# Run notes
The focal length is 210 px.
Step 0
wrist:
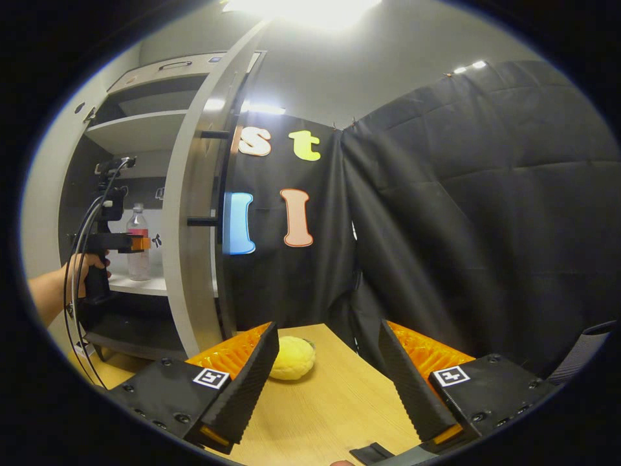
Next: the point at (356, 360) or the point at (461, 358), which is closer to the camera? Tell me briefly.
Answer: Closer: the point at (461, 358)
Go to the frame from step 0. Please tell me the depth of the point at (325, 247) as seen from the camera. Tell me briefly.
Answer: I'd estimate 99.0 cm.
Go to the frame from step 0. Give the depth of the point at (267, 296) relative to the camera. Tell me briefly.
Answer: The depth is 83.9 cm.
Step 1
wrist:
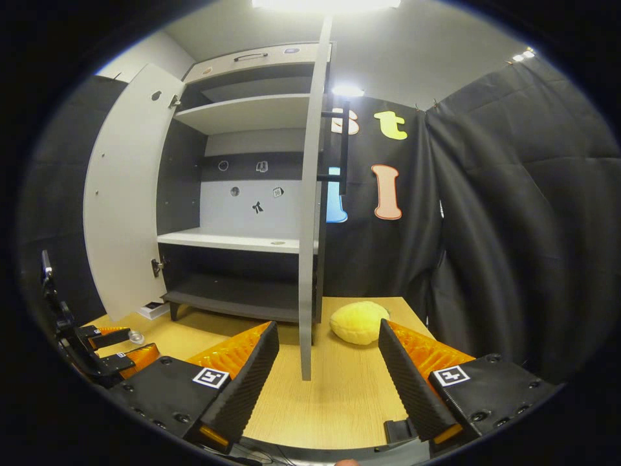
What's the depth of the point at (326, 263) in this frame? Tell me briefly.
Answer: Estimated at 91.5 cm.
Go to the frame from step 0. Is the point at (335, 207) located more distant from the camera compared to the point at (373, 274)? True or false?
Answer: true
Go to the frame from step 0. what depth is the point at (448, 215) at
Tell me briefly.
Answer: Roughly 62.2 cm.
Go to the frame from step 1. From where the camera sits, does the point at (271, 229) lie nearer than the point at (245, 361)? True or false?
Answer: false
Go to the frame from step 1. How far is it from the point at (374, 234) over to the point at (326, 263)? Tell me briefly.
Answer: Close to 26.5 cm.
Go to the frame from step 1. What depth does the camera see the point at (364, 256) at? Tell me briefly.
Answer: That's 92.4 cm.
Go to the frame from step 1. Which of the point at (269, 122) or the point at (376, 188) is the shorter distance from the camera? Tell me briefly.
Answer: Going with the point at (269, 122).
